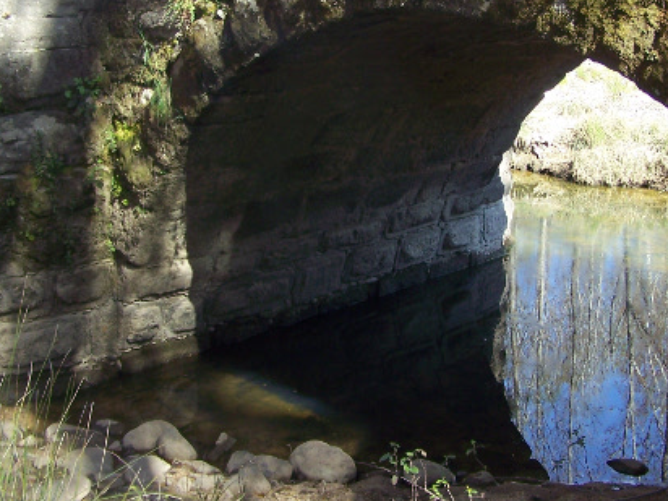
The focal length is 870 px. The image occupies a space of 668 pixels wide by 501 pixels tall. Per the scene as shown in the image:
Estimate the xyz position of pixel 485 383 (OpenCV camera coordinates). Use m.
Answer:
(1.07, 0.93, 6.21)

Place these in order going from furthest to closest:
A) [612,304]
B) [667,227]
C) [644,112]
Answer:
[644,112] → [667,227] → [612,304]

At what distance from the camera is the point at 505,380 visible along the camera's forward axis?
626 cm

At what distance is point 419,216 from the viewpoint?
8.09 metres

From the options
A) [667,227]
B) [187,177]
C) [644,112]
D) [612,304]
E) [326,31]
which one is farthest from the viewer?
[644,112]

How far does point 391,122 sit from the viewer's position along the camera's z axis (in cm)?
691

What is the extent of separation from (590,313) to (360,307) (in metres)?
1.95

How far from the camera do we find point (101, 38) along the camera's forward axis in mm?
5430

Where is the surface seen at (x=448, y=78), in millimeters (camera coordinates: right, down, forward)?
(894, -1345, 6711)

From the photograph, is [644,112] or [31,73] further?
[644,112]

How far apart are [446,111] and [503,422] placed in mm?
2830

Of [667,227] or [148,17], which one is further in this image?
[667,227]

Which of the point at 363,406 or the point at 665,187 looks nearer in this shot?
the point at 363,406

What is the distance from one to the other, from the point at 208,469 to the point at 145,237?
1.81 metres

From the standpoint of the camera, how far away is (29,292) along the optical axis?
5464 millimetres

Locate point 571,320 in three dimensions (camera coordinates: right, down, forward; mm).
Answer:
(1961, 569, 7204)

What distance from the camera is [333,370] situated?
6416mm

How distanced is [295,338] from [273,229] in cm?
89

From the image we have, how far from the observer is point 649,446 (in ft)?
16.4

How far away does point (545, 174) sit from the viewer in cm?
1196

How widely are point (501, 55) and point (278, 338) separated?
2.79m

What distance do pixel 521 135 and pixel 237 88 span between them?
24.3 ft

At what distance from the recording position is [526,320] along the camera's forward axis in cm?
742
